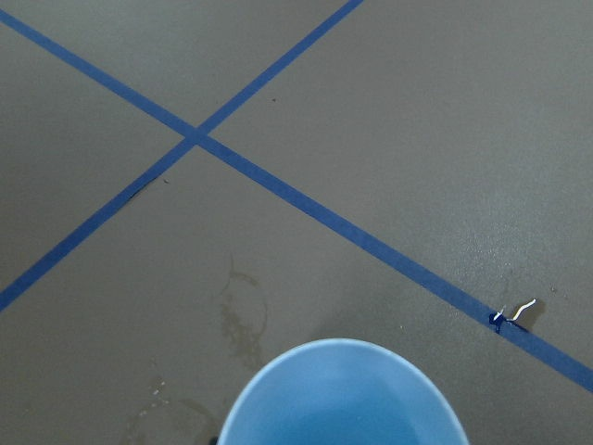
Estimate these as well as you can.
How far into the scene is pixel [408, 29], counting from the camera in inches? Round it.
The camera is 13 inches from pixel [408, 29].
How far into the scene is pixel [31, 416], counting from the camera in inches? Round it.
The camera is 8 inches from pixel [31, 416].
How far into the scene is pixel [476, 36], counting from the camera in inches? Round it.
The camera is 13 inches from pixel [476, 36].
How far into the scene is pixel [235, 133], counting from the camera in inches? Round it.
The camera is 11 inches from pixel [235, 133].
How far into the scene is pixel [494, 191], counting from the camera in inches? Round it.
The camera is 10 inches from pixel [494, 191].
How far into the scene is pixel [160, 361], counting from the camera in inches? Round it.
The camera is 8 inches from pixel [160, 361].
how far is pixel [494, 191] from pixel [408, 29] in real life
I need it in inches. Round it.
About 6 inches.
